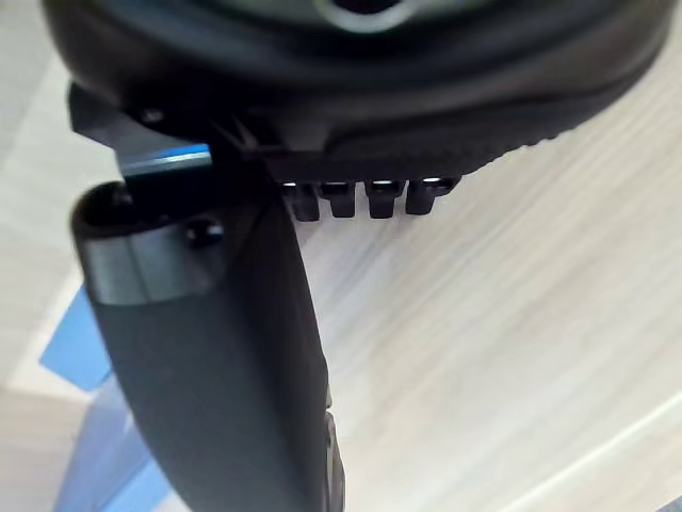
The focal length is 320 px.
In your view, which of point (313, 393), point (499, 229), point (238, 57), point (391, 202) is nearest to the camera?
point (238, 57)

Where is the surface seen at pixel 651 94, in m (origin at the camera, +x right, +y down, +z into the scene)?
(0.111, -0.061, 0.115)

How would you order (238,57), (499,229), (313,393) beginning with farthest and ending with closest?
(499,229), (313,393), (238,57)

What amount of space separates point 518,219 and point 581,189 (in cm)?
2.4

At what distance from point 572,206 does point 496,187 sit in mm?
29

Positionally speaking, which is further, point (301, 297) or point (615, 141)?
point (615, 141)

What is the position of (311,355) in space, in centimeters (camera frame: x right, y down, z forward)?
(-0.8, 2.2, 7.3)

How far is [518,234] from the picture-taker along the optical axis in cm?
13.6

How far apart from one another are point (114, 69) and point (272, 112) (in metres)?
0.023

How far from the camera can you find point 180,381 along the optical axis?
4.8 cm

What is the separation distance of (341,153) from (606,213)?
0.117 metres

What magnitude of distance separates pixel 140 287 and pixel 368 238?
11.9 cm

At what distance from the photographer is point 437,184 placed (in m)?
0.101

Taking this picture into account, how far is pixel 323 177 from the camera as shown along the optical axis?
0.251ft

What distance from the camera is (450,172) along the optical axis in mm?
76

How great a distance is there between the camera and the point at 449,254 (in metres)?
0.147

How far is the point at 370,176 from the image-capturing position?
7.7cm

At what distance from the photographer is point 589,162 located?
0.124 meters

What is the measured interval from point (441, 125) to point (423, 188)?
0.051 meters

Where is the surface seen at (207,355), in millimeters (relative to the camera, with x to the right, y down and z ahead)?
(-21, 14, 48)

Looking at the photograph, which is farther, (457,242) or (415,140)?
(457,242)

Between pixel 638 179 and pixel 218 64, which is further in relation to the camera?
pixel 638 179

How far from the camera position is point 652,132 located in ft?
0.381
